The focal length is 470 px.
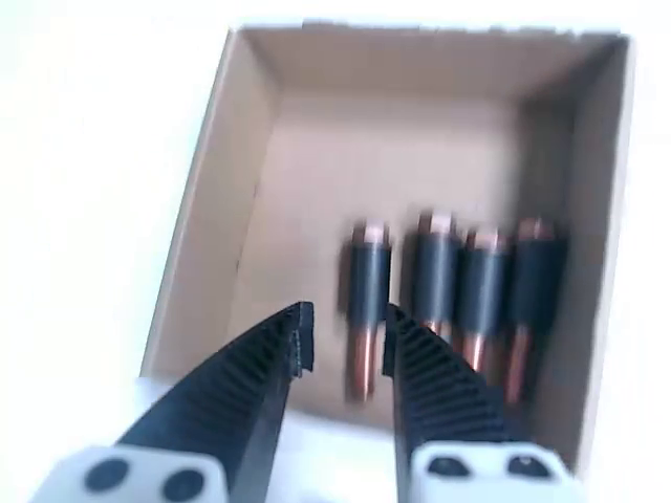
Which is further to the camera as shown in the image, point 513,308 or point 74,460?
point 513,308

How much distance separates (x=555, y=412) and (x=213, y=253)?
14.4 cm

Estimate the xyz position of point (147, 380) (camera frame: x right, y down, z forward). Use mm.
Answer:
(-72, 47, 174)

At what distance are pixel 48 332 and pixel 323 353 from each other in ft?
0.491

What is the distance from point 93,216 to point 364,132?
15.3 centimetres

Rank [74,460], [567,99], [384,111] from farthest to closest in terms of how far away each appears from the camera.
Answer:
[384,111]
[567,99]
[74,460]

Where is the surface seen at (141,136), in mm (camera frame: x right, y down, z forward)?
(-112, -63, 261)

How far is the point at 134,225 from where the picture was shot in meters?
0.250

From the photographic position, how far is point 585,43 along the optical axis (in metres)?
0.165

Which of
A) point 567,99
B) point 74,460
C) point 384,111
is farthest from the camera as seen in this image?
point 384,111

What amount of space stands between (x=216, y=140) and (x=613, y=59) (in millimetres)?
151

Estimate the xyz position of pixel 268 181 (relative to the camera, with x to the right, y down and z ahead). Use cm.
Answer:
(-3.7, -3.5, 23.3)

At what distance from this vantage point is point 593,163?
0.560ft

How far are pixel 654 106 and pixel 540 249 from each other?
3.43 inches

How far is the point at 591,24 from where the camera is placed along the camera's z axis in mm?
216

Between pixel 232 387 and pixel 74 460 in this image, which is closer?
pixel 74 460

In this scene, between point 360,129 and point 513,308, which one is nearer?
point 513,308

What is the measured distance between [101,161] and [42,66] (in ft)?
0.285

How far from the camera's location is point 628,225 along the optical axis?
194mm

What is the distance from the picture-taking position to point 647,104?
203mm

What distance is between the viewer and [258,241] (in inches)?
8.98

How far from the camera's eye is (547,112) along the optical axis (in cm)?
20.9

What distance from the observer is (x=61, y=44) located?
0.958 feet
